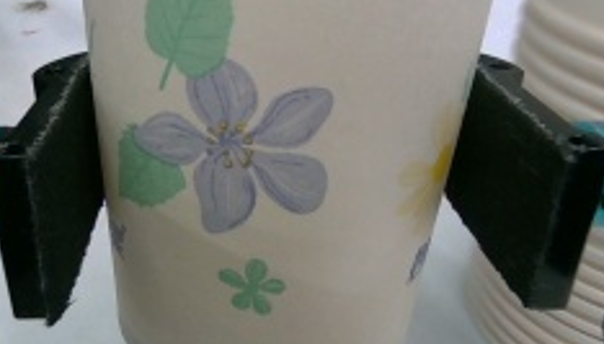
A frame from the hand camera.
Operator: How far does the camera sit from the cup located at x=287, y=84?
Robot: Estimated at 6.4 cm.
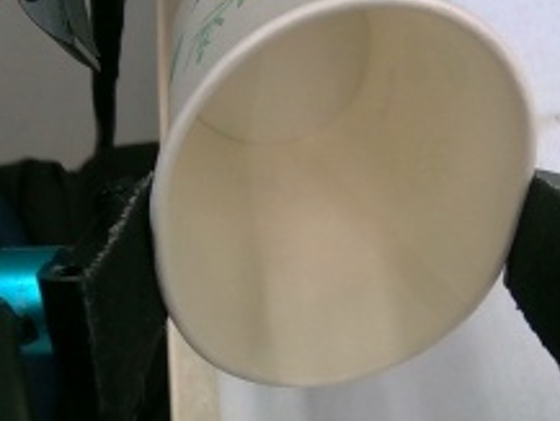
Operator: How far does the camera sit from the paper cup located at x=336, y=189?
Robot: Estimated at 13.5 cm.
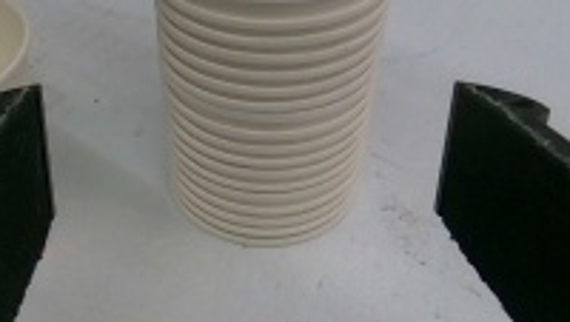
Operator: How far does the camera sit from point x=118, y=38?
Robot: Estimated at 31.3 cm.
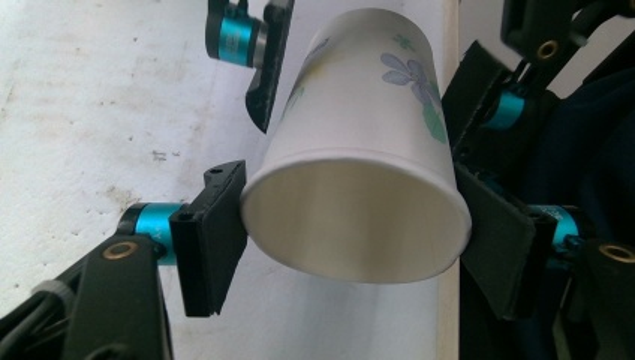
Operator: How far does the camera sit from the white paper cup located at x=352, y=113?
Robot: Estimated at 7.0 cm.
